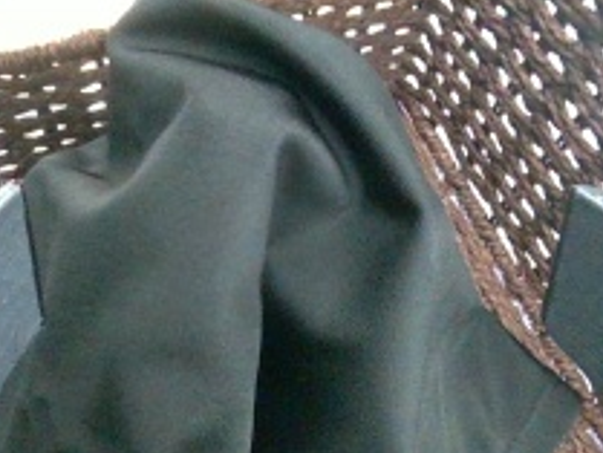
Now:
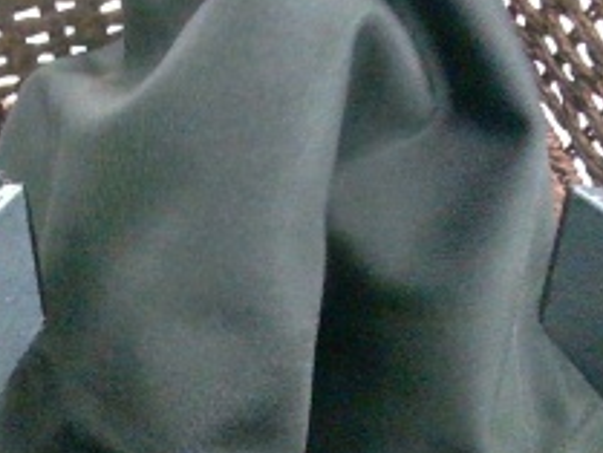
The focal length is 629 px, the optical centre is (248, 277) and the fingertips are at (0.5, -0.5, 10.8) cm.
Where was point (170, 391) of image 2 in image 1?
[143, 417]
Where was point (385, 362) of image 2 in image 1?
[319, 400]
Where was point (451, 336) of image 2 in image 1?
[375, 376]
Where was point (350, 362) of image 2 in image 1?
[291, 401]
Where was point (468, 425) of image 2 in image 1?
out of view
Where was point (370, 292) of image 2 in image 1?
[304, 342]
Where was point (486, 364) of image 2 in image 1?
[408, 401]
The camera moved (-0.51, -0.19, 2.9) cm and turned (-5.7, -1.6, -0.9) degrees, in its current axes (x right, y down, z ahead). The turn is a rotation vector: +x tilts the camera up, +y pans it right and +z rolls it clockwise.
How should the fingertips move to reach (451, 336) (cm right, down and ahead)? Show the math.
In image 1: (375, 376)
Lens distortion: small
Without the rotation = (375, 376) rotated by (5.7, 1.6, 0.9) degrees = (391, 315)
Parallax in x = 391 − 451 = -60 px
Pixels from centre = 391 − 248 = 143 px
Depth = (focal length × move right − pixels from centre × move ahead) / parallax = (629 × (-0.51) − 143 × 2.9) / (-60) = (-320.79 − 414.7) / (-60) = -735.49 / (-60) = 12.3 cm
Right of the camera = (x − centre x) × depth / focal length = (451 − 248) × 12.3 / 629 = 4.0 cm
Down from the camera = (y − centre y) × depth / focal length = (336 − 277) × 12.3 / 629 = 1.2 cm
Offset = (right, down, depth) − fingertips = (4.0, 1.2, 12.3) − (0.5, -0.5, 10.8) = (3.5, 1.7, 1.5) cm
Between the fingers? no
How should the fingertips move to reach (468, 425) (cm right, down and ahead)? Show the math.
In image 1: out of view, so can't triangulate
Depth ≈ 13.0 cm
Right of the camera = (x − centre x) × depth / focal length = (468 − 248) × 13.0 / 629 = 4.5 cm
Down from the camera = (y − centre y) × depth / focal length = (425 − 277) × 13.0 / 629 = 3.1 cm
Offset = (right, down, depth) − fingertips = (4.5, 3.1, 13.0) − (0.5, -0.5, 10.8) = (4.0, 3.6, 2.2) cm
Between the fingers? no
